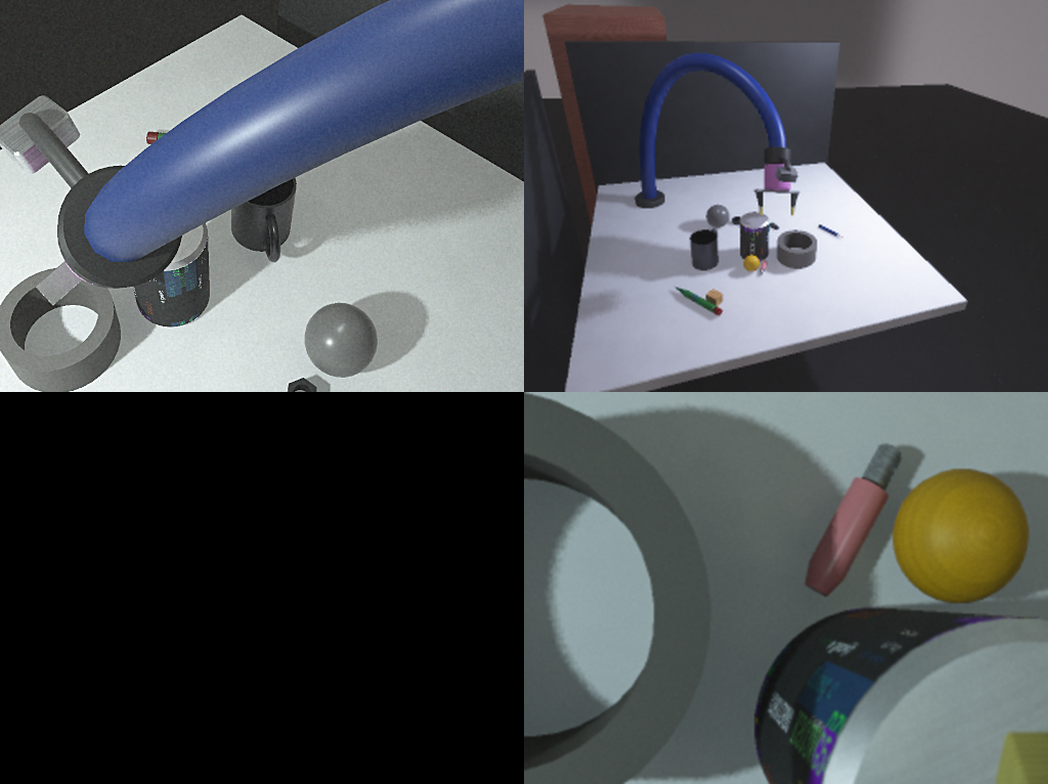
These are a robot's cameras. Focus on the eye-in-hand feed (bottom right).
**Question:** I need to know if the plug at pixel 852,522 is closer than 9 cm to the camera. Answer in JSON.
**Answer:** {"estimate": false}

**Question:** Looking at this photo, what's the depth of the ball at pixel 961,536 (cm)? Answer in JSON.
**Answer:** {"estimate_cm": 20.0}

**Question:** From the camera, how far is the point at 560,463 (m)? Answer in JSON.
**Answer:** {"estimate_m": 0.175}

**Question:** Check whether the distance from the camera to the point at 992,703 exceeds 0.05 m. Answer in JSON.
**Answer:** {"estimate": true}

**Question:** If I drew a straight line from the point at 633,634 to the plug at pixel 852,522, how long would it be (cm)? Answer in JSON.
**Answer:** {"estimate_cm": 7.4}

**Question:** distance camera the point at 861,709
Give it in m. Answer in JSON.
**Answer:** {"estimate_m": 0.126}

